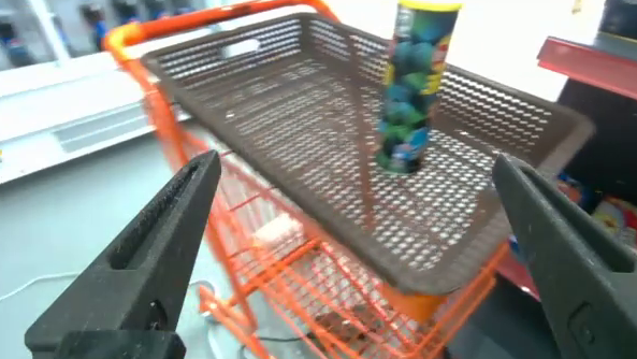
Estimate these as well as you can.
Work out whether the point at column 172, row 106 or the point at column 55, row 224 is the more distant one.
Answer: point at column 55, row 224
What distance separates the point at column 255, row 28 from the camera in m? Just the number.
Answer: 0.593
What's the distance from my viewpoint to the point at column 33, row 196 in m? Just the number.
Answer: 1.310
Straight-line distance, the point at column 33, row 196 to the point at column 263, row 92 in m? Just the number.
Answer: 1.234
